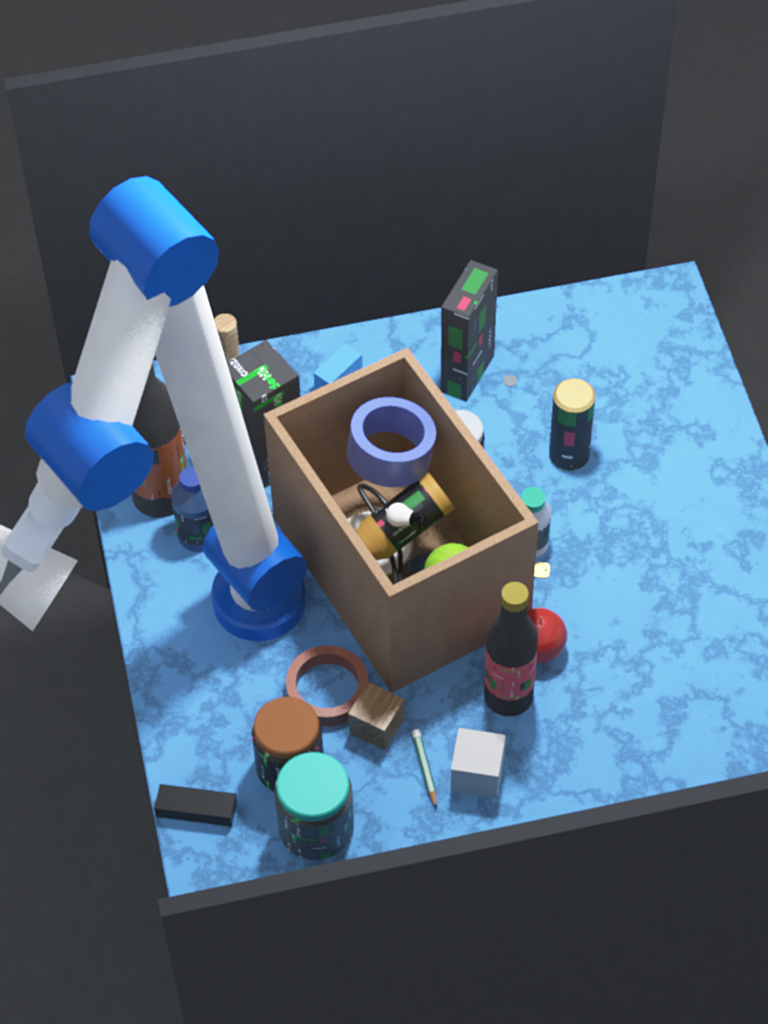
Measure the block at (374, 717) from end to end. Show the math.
Physical size ≈ 6.7 cm
Edges: (364, 740), (388, 691)
Size in pixels = √((388 - 364)² + (740 - 691)²) = 55 px
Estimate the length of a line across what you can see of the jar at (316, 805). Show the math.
Physical size ≈ 8.7 cm
Edges: (276, 810), (352, 802)
Size in pixels = √((352 - 276)² + (810 - 802)²) = 76 px
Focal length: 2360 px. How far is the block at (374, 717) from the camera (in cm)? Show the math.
Depth = focal length × physical size / size in pixels = 2360 × 6.7 / 55 = 287.5 cm
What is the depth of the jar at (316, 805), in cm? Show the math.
Depth = focal length × physical size / size in pixels = 2360 × 8.7 / 76 = 270.2 cm
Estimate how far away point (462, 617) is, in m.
2.811
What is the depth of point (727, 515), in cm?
300.2
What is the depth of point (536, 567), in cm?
295.8
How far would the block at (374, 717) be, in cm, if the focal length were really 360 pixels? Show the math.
Depth = focal length × physical size / size in pixels = 360 × 6.7 / 55 = 43.9 cm
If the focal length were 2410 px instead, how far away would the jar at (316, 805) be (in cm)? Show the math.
Depth = focal length × physical size / size in pixels = 2410 × 8.7 / 76 = 275.9 cm
